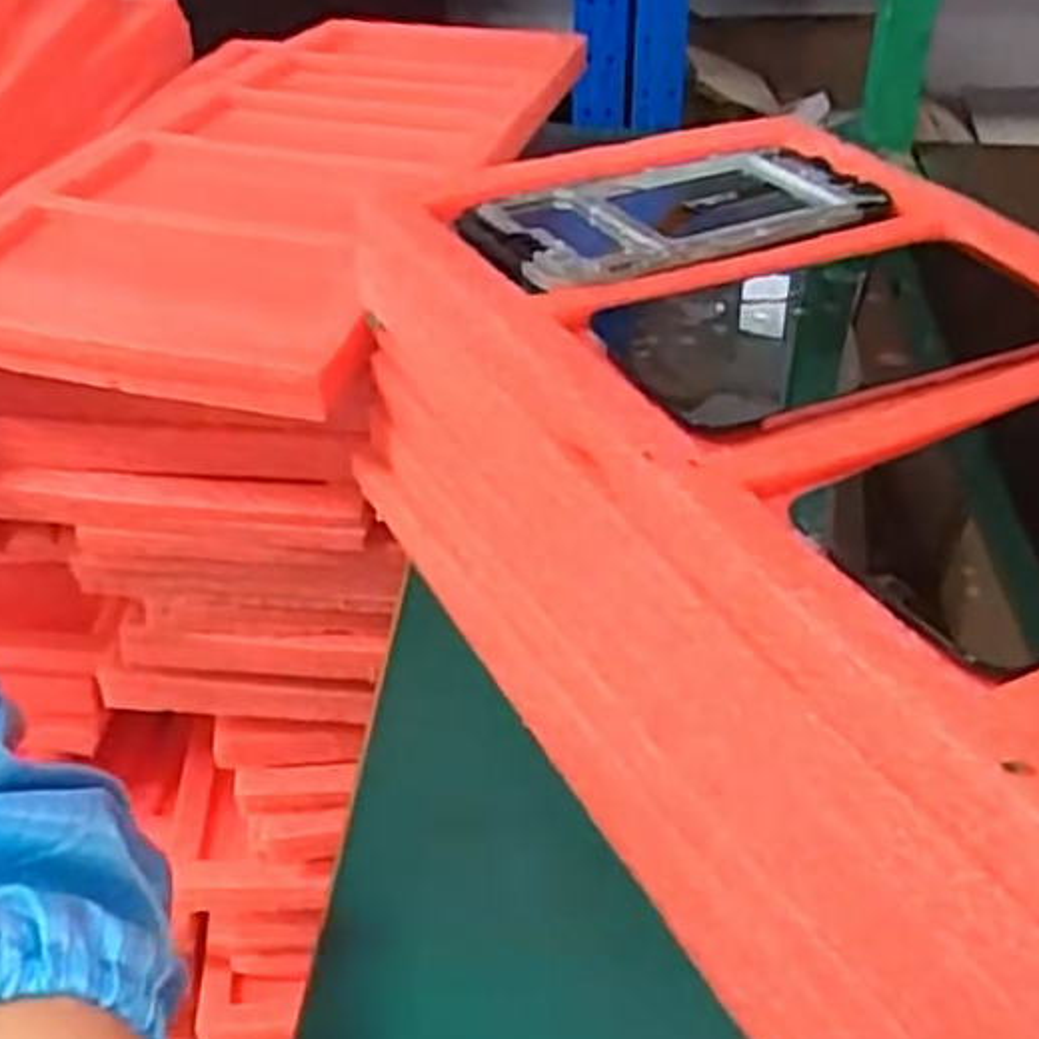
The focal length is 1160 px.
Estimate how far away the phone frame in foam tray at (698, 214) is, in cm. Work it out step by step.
Edge pixels: (484, 258), (868, 184)
Physical span ≈ 14.7 cm
Span in pixels = √((868 - 484)² + (258 - 184)²) = 391 px
Distance from the camera = focal length · physical span / span in pixels = 1160 · 14.7 / 391 = 43.6 cm
